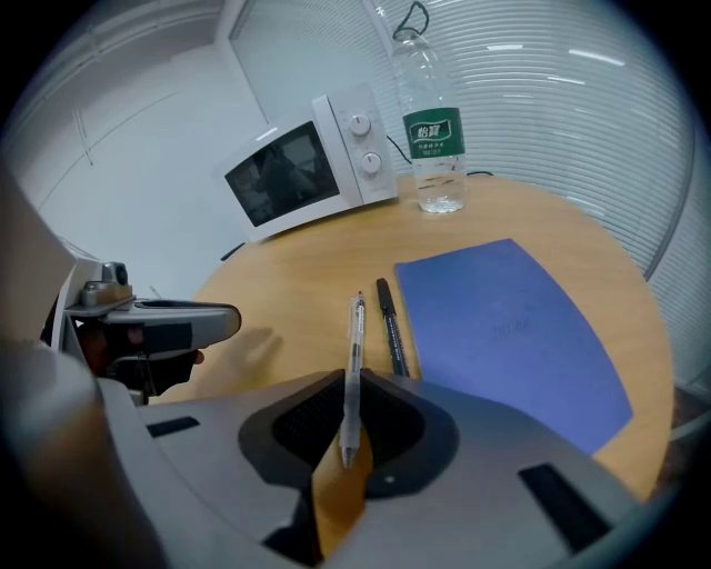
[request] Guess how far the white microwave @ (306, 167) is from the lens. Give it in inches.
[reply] around 12.2 inches
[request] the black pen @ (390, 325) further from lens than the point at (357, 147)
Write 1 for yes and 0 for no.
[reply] 0
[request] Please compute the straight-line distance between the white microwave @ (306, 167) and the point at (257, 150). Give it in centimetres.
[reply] around 12.5 centimetres
